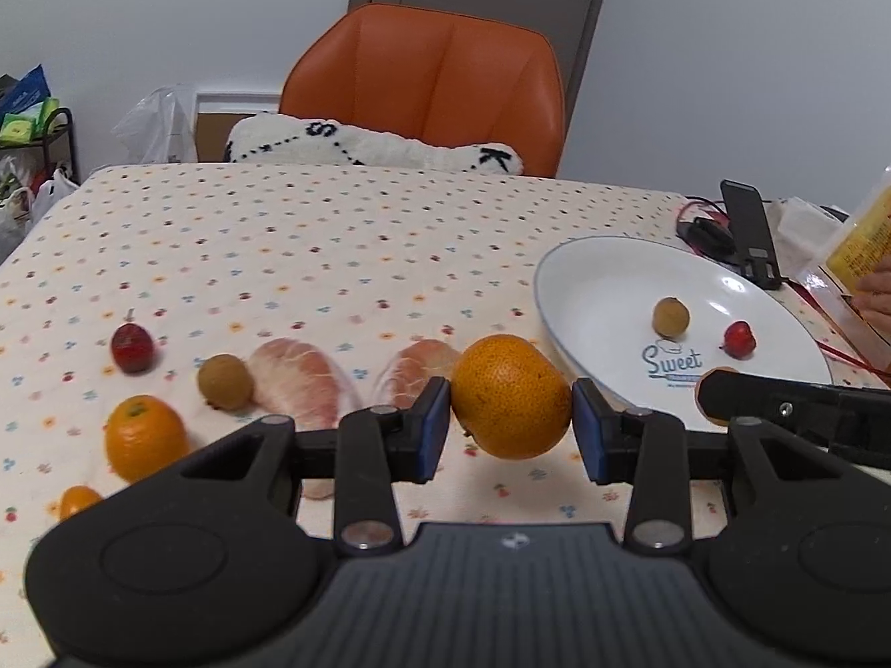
Question: Would a 2cm slot accommodate the large orange at (509,396) widthwise?
Answer: No.

Question: Order the large orange at (509,396) and the red cherry-like fruit at (131,345) by distance to the camera: which is closest?
Answer: The large orange is nearer the lens.

